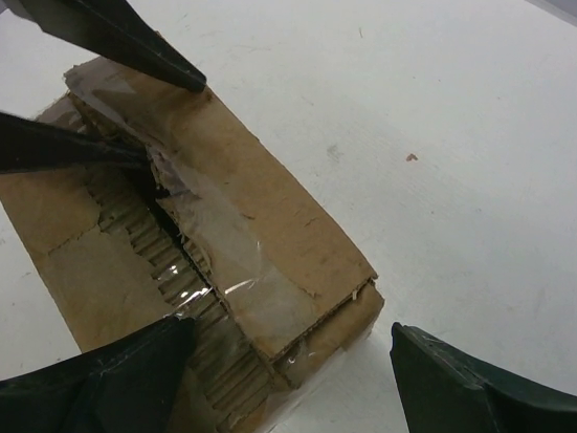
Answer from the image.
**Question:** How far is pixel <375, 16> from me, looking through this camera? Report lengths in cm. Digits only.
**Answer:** 43.1

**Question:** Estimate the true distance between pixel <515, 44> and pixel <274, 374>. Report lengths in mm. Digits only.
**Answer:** 409

